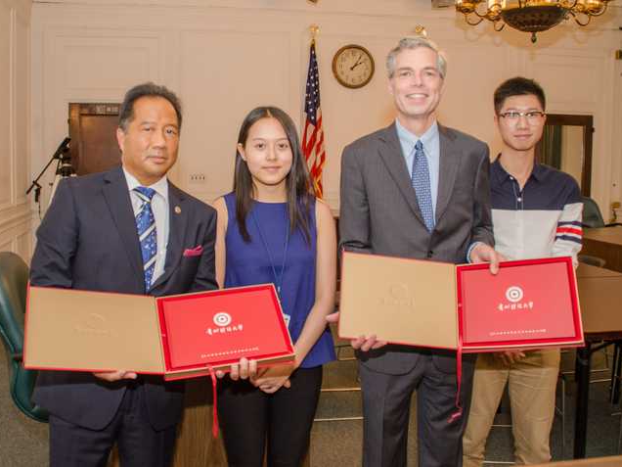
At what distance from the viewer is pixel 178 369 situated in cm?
158

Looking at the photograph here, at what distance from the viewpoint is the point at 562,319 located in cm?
168

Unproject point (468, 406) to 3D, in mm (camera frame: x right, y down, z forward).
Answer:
(492, 539, 1900)

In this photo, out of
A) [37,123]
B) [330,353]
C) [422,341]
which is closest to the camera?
[422,341]

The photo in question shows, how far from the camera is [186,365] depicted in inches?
62.5

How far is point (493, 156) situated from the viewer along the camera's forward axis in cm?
765

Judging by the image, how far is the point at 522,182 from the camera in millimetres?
2398

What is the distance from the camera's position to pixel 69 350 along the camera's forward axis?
152 centimetres

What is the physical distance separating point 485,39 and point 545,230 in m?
6.18

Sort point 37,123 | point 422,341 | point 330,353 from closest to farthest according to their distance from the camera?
1. point 422,341
2. point 330,353
3. point 37,123

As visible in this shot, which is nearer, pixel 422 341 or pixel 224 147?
pixel 422 341

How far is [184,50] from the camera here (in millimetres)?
7234

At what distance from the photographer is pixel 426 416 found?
1847 mm

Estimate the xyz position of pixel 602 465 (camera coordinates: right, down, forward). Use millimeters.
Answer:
(639, 507, 1333)

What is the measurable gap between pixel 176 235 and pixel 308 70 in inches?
233

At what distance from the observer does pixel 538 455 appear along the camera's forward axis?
234 cm

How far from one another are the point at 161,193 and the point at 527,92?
144 cm

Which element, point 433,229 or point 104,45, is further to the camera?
point 104,45

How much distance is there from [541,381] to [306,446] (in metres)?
0.97

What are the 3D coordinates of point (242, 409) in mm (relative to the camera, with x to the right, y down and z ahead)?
(-210, 535, 1857)

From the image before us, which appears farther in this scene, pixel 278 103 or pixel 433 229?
pixel 278 103

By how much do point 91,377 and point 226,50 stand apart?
20.4 feet

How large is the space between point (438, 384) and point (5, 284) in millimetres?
1614
